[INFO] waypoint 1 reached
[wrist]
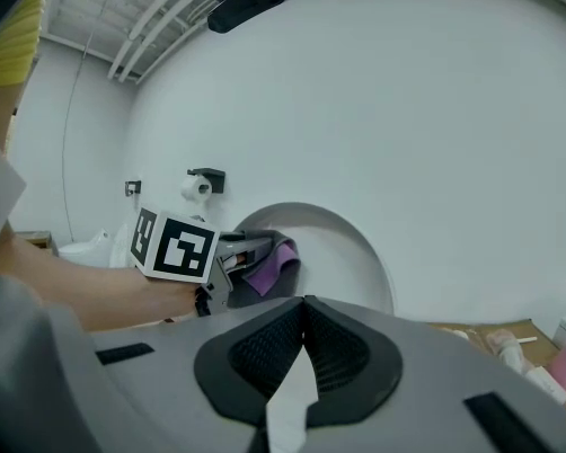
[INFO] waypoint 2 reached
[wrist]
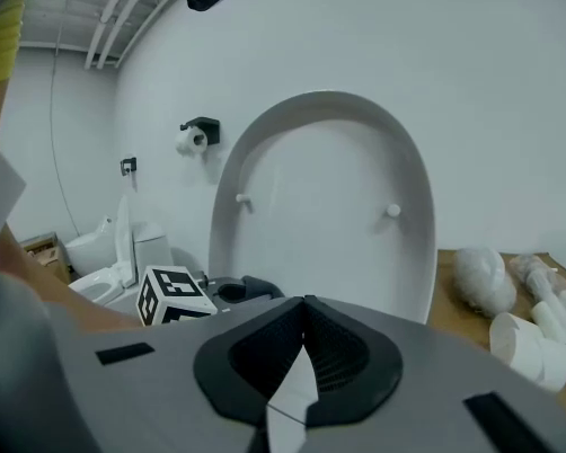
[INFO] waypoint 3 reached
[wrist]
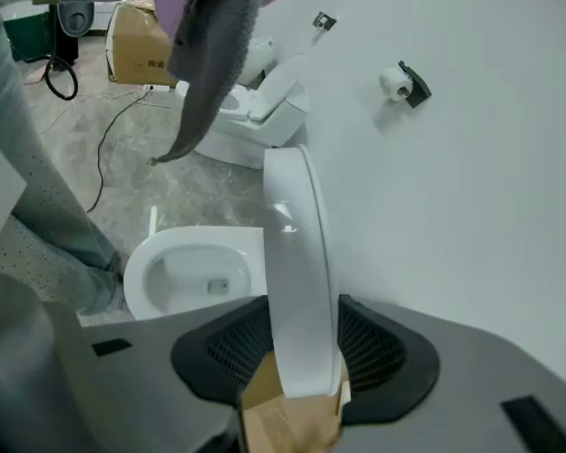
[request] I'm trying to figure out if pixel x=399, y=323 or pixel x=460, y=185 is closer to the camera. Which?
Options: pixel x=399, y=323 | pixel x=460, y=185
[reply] pixel x=399, y=323
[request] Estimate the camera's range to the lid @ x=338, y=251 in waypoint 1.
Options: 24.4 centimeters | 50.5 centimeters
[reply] 24.4 centimeters
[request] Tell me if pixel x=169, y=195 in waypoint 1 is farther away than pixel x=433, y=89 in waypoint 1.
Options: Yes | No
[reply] Yes
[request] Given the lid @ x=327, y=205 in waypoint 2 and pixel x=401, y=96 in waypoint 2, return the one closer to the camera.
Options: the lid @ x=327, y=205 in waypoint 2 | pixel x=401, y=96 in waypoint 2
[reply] the lid @ x=327, y=205 in waypoint 2
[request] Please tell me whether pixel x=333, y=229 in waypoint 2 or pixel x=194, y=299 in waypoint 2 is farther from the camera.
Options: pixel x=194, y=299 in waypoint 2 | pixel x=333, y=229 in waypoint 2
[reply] pixel x=333, y=229 in waypoint 2
